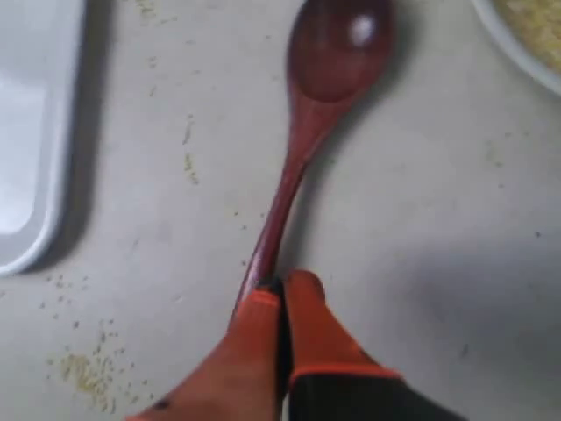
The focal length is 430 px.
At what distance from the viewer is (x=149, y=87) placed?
0.19 metres

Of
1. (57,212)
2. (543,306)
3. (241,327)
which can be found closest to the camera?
(241,327)

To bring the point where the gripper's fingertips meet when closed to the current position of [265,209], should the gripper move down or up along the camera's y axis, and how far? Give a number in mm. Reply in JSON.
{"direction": "up", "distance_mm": 27}

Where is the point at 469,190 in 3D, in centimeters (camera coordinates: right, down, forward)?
(7.5, -0.1, 17.1)

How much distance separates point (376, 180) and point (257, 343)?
0.11 m

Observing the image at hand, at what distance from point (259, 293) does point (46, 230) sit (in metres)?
0.12

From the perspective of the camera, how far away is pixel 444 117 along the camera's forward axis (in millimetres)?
174

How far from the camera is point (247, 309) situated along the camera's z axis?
3.76 inches

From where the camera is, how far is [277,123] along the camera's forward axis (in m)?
0.18

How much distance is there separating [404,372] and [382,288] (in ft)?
0.11

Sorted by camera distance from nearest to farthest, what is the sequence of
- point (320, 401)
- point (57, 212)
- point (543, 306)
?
point (320, 401) < point (543, 306) < point (57, 212)

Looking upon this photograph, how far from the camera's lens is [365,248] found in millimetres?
175

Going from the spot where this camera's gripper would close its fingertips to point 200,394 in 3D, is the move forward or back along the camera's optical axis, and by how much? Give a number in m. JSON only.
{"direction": "back", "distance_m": 0.055}

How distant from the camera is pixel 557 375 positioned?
162 millimetres

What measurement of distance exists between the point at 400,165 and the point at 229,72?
0.271 feet

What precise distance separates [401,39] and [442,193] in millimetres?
65

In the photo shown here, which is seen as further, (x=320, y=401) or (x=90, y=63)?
(x=90, y=63)

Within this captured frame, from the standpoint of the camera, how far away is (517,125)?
170mm

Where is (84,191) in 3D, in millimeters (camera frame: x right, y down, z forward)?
(-86, -1, 193)

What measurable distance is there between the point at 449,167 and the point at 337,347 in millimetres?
114

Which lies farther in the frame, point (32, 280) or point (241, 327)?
point (32, 280)

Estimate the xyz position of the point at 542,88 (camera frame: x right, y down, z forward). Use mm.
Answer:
(102, -41, 170)

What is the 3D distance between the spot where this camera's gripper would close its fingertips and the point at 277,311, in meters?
0.03

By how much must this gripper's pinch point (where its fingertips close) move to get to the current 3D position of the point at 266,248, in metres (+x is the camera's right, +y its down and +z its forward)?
(-0.006, -0.012, 0.047)

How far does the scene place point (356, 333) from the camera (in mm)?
174

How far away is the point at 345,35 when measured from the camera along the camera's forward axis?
17.2 cm

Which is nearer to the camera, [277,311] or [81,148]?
[277,311]
